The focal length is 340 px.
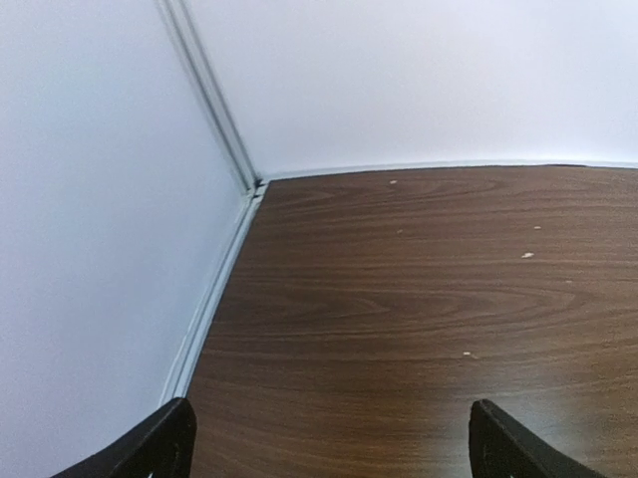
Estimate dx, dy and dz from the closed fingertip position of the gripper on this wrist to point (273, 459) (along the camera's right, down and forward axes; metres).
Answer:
(-0.047, 0.129, 0.157)

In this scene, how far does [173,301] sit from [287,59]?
0.35m

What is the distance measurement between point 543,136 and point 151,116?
552mm

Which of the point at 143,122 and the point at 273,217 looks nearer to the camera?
the point at 143,122

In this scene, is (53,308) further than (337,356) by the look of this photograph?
No

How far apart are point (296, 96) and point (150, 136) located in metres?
0.22

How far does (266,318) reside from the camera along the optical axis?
0.36 meters

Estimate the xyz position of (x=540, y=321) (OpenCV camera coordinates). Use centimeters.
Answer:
(20.7, 7.0, 27.6)

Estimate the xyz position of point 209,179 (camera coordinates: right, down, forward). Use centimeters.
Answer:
(-17.5, -10.3, 47.3)

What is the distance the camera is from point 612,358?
0.740ft

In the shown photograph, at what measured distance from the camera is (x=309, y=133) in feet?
1.65

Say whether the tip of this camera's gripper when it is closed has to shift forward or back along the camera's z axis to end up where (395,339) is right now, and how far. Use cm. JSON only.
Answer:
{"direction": "forward", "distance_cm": 21.3}

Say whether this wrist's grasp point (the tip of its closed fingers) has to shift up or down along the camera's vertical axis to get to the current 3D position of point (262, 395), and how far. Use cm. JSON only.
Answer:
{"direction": "down", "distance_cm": 8.7}

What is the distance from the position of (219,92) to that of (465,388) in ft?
1.65

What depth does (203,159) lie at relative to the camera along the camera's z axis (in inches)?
18.04

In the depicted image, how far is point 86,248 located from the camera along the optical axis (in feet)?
0.85

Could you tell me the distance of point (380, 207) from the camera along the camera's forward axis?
1.435 feet

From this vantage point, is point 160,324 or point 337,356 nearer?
point 337,356

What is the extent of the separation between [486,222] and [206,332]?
1.170ft

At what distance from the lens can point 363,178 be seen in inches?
19.32

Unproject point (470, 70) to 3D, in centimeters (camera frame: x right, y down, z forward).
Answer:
(19.3, -24.2, 38.3)

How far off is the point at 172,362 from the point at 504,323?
1.181ft

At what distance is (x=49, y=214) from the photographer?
0.22 m

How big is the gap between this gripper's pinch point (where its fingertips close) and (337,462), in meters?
0.19

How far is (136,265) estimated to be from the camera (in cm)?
32.2
